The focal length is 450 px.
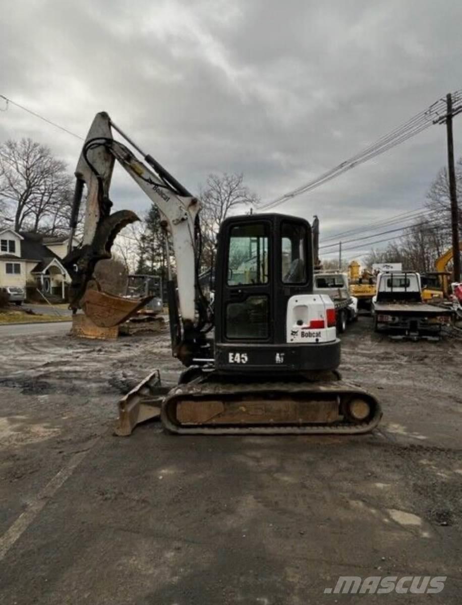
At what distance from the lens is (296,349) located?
5.44 metres

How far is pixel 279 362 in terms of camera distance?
17.8ft

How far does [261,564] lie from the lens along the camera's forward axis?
2.89 metres

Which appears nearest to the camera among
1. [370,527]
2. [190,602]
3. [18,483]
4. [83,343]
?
[190,602]

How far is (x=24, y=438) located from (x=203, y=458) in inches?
94.2

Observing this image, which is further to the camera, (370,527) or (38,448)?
(38,448)

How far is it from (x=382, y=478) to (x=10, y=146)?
6396 cm

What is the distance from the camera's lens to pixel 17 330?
19.4 metres

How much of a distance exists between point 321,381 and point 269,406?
33.7 inches

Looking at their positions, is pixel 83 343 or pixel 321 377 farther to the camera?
pixel 83 343

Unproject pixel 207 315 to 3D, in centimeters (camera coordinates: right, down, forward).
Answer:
(-33, 19, 628)

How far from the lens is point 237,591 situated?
2.63m

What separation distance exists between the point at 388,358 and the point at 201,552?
9618 millimetres

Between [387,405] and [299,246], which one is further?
[387,405]

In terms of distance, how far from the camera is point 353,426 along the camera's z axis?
17.7 feet

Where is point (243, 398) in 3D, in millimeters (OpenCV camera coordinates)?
(155, 1155, 5453)

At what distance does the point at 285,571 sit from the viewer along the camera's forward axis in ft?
9.25

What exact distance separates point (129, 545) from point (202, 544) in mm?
505

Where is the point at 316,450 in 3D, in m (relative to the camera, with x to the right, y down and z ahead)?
(0.93, 1.61, 4.90)

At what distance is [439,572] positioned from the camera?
2.80 m

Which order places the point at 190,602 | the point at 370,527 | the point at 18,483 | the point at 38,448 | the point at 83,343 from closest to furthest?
1. the point at 190,602
2. the point at 370,527
3. the point at 18,483
4. the point at 38,448
5. the point at 83,343

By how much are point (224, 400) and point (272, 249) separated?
1905mm

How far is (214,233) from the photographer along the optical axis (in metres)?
6.46
